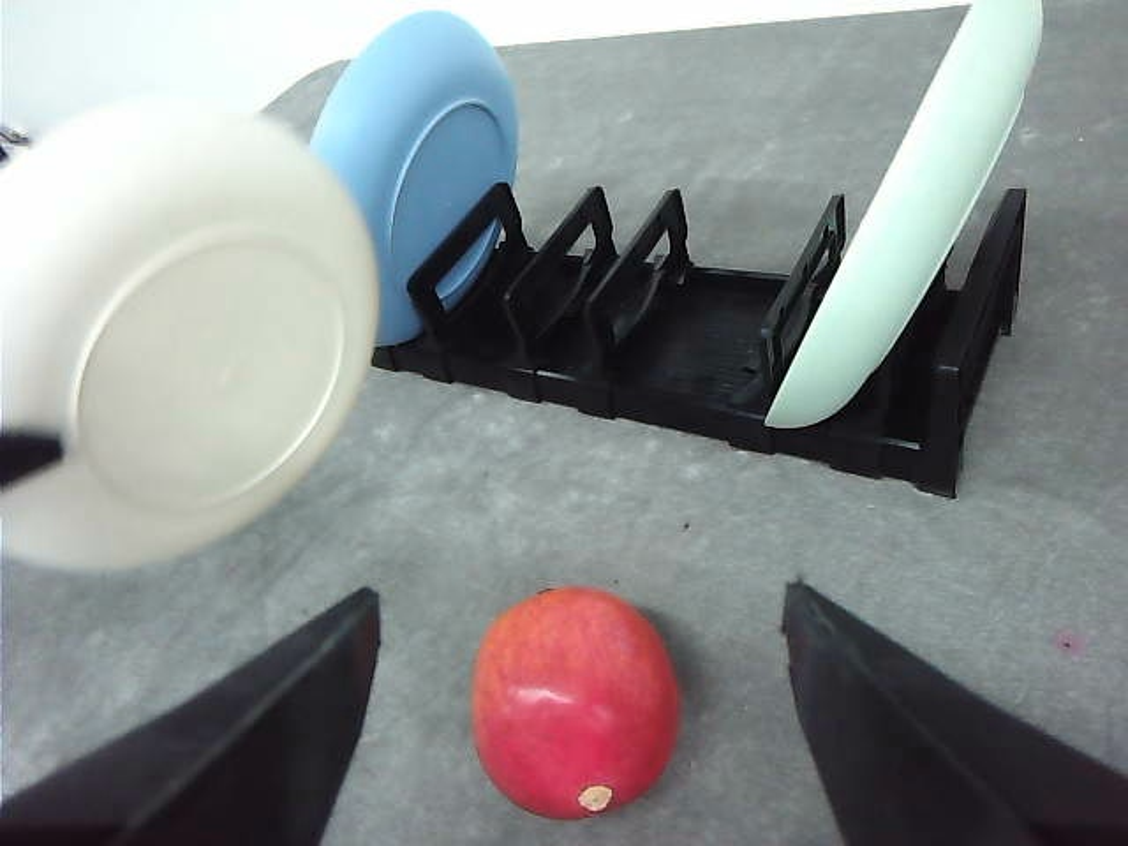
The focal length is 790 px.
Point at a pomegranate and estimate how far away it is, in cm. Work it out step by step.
Pixel: (577, 700)
Endpoints: (473, 703), (679, 703)
Span in the image = 679 − 473 = 206 px
True span ≈ 7.4 cm
Distance from the camera = focal length × true span / span in the image = 790 × 7.4 / 206 = 28.4 cm
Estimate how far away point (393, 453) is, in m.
0.474
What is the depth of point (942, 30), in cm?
59.8
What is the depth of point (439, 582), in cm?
39.9
